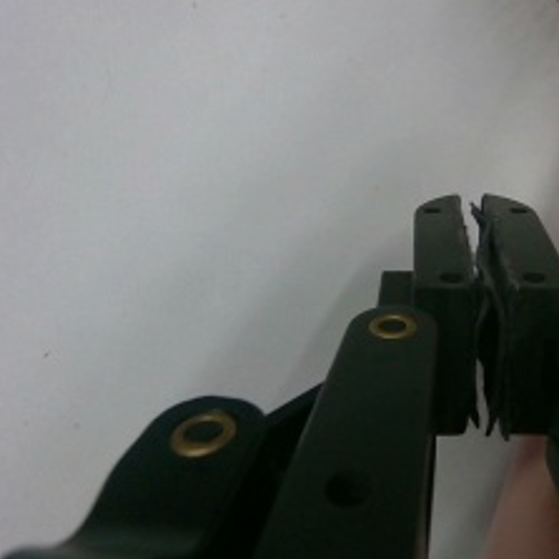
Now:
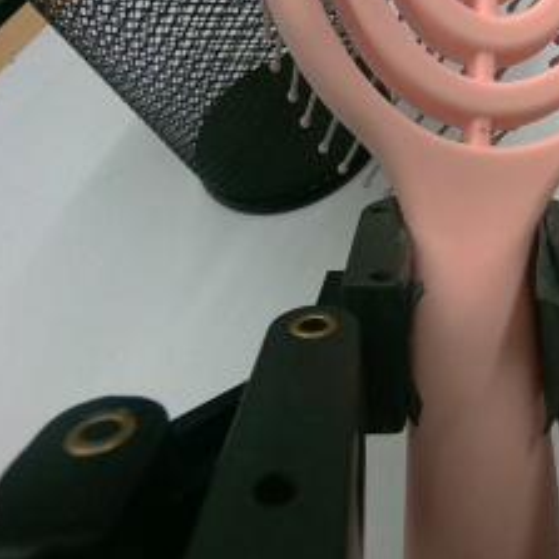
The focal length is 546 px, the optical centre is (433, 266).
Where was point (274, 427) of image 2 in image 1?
on the gripper
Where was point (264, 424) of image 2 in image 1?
on the gripper
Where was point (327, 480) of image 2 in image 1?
on the gripper
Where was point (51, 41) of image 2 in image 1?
out of view
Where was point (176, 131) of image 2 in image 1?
out of view
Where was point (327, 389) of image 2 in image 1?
on the gripper
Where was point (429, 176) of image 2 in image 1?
moved
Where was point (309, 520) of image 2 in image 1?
on the gripper
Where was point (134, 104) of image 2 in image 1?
out of view
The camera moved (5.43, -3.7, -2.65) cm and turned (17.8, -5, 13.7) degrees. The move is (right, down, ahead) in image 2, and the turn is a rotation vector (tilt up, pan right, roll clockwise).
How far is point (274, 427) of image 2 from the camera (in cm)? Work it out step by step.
In image 1: it moves with the camera, so can't triangulate
Depth: about 5.5 cm
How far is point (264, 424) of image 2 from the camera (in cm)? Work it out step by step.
In image 1: it moves with the camera, so can't triangulate
Depth: about 5.5 cm
